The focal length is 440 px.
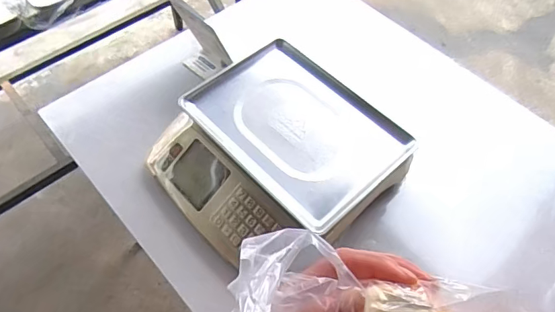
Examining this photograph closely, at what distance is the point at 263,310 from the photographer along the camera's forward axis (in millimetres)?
226

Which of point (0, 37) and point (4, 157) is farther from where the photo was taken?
point (4, 157)

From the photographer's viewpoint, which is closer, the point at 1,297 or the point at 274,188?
the point at 274,188

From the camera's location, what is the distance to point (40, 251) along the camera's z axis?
1.519 meters

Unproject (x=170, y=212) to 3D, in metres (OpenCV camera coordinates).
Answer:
(-0.183, 0.097, 0.750)

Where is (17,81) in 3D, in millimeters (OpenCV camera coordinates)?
(-1079, -310, 1823)

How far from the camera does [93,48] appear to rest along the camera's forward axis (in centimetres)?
201.3

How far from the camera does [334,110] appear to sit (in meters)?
0.763

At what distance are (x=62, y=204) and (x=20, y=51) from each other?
899 mm

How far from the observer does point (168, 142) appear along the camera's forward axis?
78.1 centimetres

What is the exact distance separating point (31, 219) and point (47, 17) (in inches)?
31.53

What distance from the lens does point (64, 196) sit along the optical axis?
5.280 ft

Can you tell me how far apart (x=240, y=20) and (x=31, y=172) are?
3.689ft

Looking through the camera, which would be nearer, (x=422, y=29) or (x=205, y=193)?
(x=205, y=193)

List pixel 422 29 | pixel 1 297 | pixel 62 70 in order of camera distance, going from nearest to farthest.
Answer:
pixel 1 297 → pixel 62 70 → pixel 422 29

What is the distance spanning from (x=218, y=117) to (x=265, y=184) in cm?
15.0

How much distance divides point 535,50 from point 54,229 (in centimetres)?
218.9

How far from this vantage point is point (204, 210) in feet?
2.387

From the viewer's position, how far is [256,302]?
0.229 metres

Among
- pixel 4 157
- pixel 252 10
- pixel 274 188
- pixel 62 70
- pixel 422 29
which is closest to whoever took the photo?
pixel 274 188

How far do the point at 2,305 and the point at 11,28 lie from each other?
0.920 meters

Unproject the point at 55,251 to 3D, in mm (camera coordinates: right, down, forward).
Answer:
(-767, 331, 1519)

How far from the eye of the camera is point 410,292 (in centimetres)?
25.5
